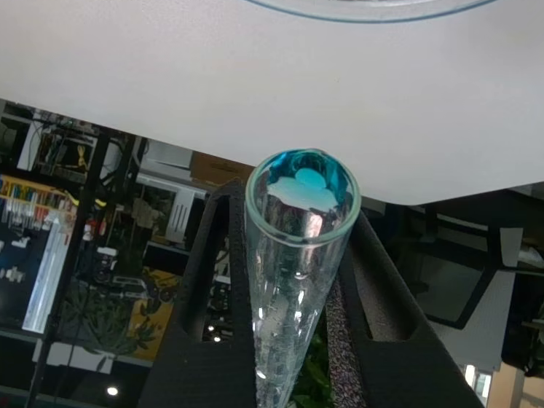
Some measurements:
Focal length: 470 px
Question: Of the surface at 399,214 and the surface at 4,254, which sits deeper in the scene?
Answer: the surface at 4,254

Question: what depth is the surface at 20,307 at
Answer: 3.59 m

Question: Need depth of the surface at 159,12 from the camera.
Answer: 0.22 m

